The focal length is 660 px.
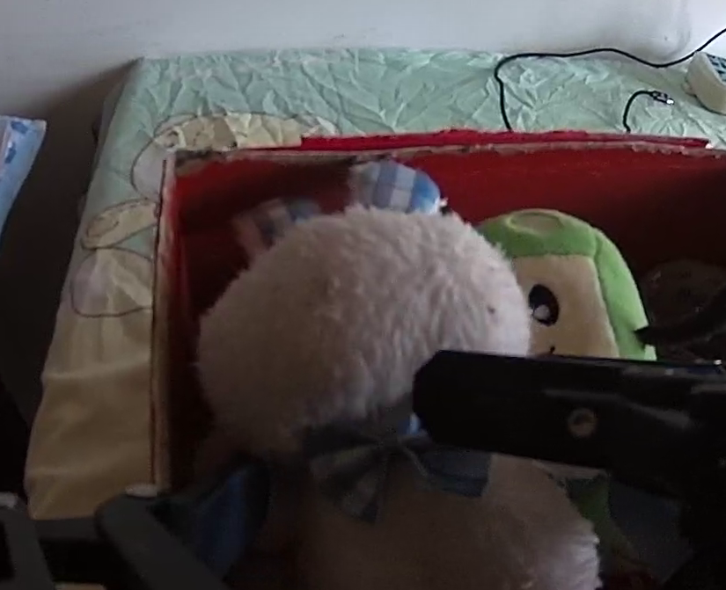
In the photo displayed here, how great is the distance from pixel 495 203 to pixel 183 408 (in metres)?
0.156

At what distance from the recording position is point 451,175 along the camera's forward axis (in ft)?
0.820

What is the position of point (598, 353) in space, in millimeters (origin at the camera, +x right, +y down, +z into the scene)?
(71, 18, 189)

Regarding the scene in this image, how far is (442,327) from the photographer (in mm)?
132

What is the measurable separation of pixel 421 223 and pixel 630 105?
0.508 metres

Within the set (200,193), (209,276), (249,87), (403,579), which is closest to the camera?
(403,579)

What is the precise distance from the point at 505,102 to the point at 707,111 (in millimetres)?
228

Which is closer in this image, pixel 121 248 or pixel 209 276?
pixel 209 276

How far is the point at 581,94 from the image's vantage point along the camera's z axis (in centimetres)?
56.7

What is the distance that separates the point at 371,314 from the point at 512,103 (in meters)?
0.462

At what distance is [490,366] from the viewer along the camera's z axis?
10.9 centimetres

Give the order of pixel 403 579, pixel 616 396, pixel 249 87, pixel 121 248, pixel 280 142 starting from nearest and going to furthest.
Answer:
pixel 616 396, pixel 403 579, pixel 121 248, pixel 280 142, pixel 249 87

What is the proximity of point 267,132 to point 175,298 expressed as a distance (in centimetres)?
30.3

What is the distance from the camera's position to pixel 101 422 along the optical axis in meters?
0.288

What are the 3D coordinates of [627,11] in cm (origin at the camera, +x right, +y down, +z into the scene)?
(27.3, -30.5, 61.0)

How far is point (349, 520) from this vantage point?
13.5 centimetres

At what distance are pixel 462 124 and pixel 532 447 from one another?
0.439 metres

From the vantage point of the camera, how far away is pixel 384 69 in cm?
56.7

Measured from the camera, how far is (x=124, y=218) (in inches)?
15.50

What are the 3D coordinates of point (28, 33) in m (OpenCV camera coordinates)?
(-0.317, -0.238, 0.516)

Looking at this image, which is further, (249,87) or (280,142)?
(249,87)

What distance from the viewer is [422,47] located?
60.9 centimetres

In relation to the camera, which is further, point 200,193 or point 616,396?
point 200,193
